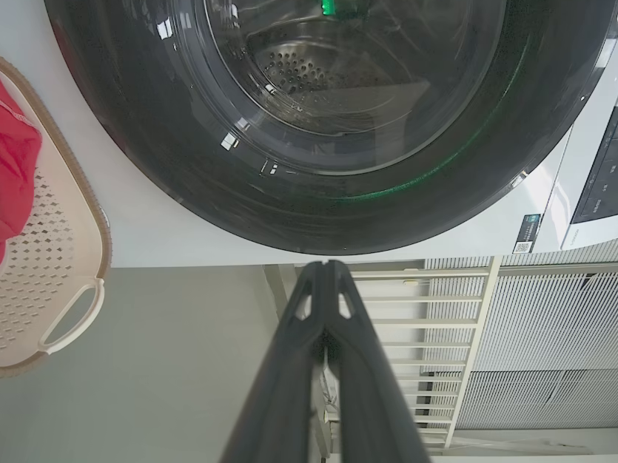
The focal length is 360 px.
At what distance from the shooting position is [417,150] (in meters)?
0.393

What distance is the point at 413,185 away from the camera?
40.2 cm

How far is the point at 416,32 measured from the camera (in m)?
0.344

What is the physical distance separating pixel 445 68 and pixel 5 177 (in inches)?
19.66

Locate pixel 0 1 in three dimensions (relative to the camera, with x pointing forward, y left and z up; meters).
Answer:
(0.355, 0.305, 0.228)

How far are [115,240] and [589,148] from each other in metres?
0.639

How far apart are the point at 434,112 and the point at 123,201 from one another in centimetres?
41.1

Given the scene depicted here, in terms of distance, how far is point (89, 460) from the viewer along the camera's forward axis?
628 mm

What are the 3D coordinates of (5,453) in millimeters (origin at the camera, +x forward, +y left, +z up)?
(482, 415, -304)

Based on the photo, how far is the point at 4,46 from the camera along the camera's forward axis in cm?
38.1

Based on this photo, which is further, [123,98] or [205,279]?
[205,279]

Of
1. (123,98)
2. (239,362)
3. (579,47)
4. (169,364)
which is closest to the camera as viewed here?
(579,47)

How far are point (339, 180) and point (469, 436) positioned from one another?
309.6 centimetres

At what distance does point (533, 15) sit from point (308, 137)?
0.249 m

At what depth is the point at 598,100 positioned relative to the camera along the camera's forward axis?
358 mm

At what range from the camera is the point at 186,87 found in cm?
38.0

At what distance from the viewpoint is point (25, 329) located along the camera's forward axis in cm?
41.8

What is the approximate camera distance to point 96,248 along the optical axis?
0.505 meters

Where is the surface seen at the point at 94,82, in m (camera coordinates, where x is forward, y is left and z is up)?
(0.356, 0.207, 0.145)

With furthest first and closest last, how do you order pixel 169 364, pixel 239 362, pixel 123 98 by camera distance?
1. pixel 239 362
2. pixel 169 364
3. pixel 123 98

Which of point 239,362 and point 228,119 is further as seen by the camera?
point 239,362

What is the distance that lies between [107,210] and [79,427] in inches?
15.64

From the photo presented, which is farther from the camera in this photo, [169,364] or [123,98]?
[169,364]
